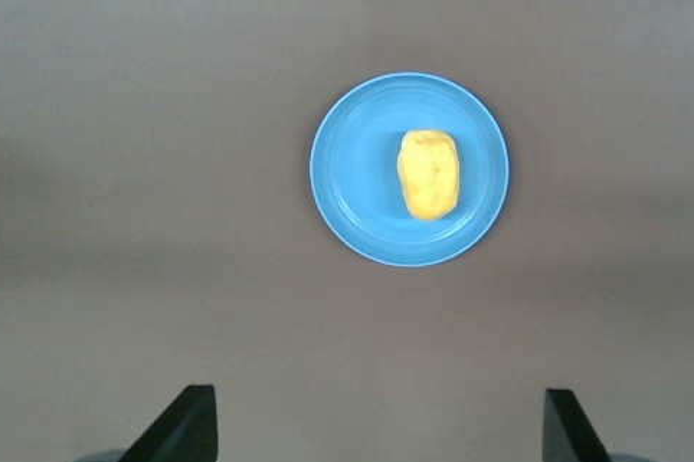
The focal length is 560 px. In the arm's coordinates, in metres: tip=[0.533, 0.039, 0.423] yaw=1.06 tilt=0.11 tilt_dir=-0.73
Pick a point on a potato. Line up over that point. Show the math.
Potato: pixel (426, 160)
Spot straight below the gripper: (416, 172)
Error right in the image ~ 0.010 m
Error up in the image ~ 0.011 m
Image right, in the arm's axes = (cos(yaw), sin(yaw)) = (cos(1.06), sin(1.06)) = (0.489, 0.872)
Image up, in the arm's axes = (-sin(yaw), cos(yaw)) = (-0.872, 0.489)
Move = error right * image right + error up * image up = 0.010 * (0.489, 0.872) + 0.011 * (-0.872, 0.489) = (-0.005, 0.014) m
Target = tip + move = (0.533, 0.039) + (-0.005, 0.014) = (0.528, 0.053) m
Distance to move = sqrt((-0.005)**2 + 0.014**2) = 0.015 m
Lined up before moving (within 0.02 m)? 0.015 < 0.02, so yes
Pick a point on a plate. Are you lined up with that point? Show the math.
Plate: pixel (356, 187)
Spot straight below the gripper: (416, 172)
Error right in the image ~ -0.064 m
Error up in the image ~ -0.025 m
Image right, in the arm's axes = (cos(yaw), sin(yaw)) = (cos(1.06), sin(1.06)) = (0.489, 0.872)
Image up, in the arm's axes = (-sin(yaw), cos(yaw)) = (-0.872, 0.489)
Move = error right * image right + error up * image up = -0.064 * (0.489, 0.872) + (-0.025) * (-0.872, 0.489) = (-0.009, -0.068) m
Target = tip + move = (0.533, 0.039) + (-0.009, -0.068) = (0.524, -0.029) m
Distance to move = sqrt((-0.009)**2 + (-0.068)**2) = 0.069 m
Lined up (within 0.02 m)? 0.069 >= 0.02, so no
